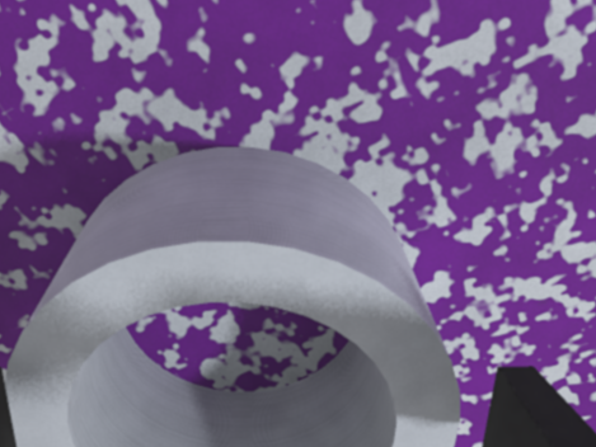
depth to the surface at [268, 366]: 182 mm
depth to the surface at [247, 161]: 134 mm
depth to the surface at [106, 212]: 132 mm
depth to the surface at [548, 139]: 147 mm
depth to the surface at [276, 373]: 184 mm
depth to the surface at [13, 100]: 133 mm
